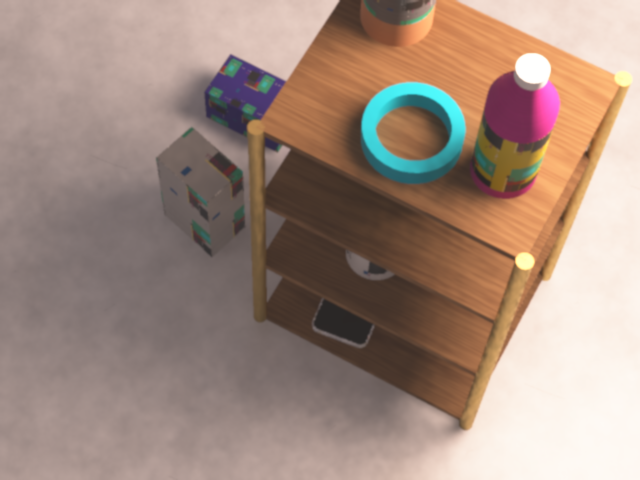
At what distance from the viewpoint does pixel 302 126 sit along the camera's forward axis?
151.7 centimetres

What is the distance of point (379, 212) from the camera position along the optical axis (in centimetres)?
166.0

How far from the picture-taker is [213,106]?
205.1 centimetres

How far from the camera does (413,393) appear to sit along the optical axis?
1.916 metres

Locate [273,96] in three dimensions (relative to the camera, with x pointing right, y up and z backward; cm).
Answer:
(-6.3, 19.3, -202.9)

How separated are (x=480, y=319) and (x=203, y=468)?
0.396 m

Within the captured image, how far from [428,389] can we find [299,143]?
1.724 feet

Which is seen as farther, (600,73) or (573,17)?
(573,17)

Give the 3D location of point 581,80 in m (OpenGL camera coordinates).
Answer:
(0.269, 0.164, -1.549)

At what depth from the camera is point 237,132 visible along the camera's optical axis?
2.081 meters

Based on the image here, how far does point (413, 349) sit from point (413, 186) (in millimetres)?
491

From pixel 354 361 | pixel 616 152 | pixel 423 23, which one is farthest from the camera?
pixel 616 152

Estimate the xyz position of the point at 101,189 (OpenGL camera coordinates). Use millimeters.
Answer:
(-296, 68, -2039)

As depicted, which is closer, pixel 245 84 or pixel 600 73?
pixel 600 73

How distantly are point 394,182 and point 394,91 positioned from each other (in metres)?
0.093

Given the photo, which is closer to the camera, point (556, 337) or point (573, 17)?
point (556, 337)

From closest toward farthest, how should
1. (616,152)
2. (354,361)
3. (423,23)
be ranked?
(423,23), (354,361), (616,152)

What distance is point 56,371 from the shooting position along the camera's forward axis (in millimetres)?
1926

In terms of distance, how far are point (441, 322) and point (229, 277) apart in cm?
33.8

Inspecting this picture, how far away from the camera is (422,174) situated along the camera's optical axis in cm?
147.5

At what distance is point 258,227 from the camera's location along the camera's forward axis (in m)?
1.704

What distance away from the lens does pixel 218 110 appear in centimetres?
205.4

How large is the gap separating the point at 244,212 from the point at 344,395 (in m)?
0.274
